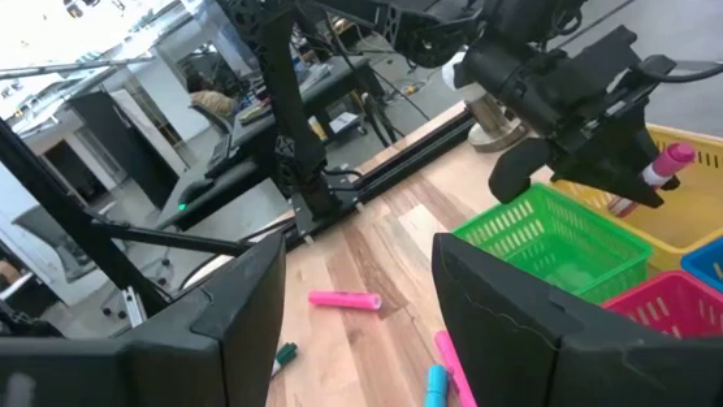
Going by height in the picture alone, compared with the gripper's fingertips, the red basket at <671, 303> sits lower.
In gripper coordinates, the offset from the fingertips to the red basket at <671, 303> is 23.0 cm to the right, 12.7 cm down and 14.1 cm forward.
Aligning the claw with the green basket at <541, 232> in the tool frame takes 22.5 cm to the right and 15.7 cm down.
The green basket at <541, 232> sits 40.6 cm from the gripper's fingertips.
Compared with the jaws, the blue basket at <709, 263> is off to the right.
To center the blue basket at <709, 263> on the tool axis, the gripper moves 25.1 cm to the right and 9.8 cm down.
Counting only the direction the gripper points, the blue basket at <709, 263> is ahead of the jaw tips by 14.6 cm.
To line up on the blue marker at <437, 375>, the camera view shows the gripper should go down.
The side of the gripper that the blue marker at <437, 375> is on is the right.
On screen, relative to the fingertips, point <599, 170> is higher.
